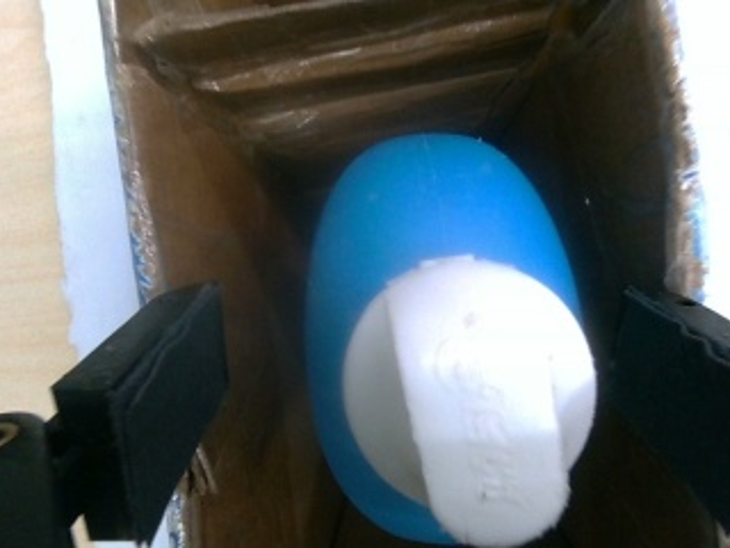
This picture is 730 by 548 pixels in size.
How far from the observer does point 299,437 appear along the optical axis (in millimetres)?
166

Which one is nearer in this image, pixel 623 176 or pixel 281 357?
pixel 623 176

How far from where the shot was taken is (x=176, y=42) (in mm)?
108

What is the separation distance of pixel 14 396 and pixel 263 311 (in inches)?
9.00

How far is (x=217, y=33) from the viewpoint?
10.7cm

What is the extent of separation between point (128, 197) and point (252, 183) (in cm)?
6.5

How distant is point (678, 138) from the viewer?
0.09 meters

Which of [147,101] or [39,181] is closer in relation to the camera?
[147,101]

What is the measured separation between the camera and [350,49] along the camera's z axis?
0.405ft

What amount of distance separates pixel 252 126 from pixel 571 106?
9.3 centimetres

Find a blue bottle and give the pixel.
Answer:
[432, 240]

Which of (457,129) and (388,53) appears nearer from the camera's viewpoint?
(388,53)

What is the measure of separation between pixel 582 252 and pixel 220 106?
0.341 ft

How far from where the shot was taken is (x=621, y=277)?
0.10m

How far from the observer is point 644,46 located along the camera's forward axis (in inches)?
3.58

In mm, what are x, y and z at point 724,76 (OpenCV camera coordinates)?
(185, -102, 251)

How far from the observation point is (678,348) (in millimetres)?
72

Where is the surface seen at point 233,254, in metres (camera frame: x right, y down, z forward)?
(-0.036, -0.005, 0.135)
